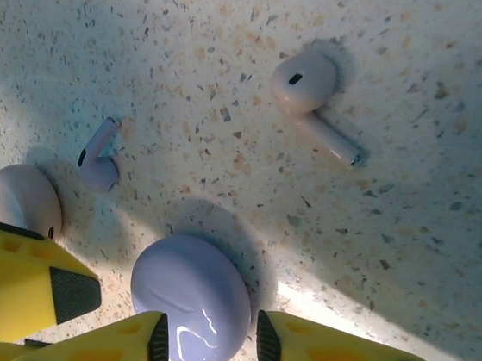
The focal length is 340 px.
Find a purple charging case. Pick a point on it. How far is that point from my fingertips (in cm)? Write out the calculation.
Where the fingertips would meet: pixel (212, 326), depth ≈ 9.3 cm
Purple charging case: pixel (189, 293), depth ≈ 10.9 cm
Forward = object depth - fingertip depth = 10.9 - 9.3 = 1.6 cm
Right of the fingertips ≈ -0.7 cm
Down from the fingertips ≈ -0.5 cm
Distance = sqrt(forward^2 + right^2 + down^2) = sqrt(1.6^2 + (-0.7)^2 + (-0.5)^2) = 1.8 cm
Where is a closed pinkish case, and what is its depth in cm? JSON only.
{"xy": [25, 198], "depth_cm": 16.7}
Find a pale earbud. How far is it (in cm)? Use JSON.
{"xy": [309, 95], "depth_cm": 8.2}
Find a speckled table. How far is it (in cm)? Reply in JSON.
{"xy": [413, 233], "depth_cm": 8.5}
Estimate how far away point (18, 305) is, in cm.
13.8
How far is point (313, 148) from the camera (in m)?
0.096
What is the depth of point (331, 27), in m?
0.086
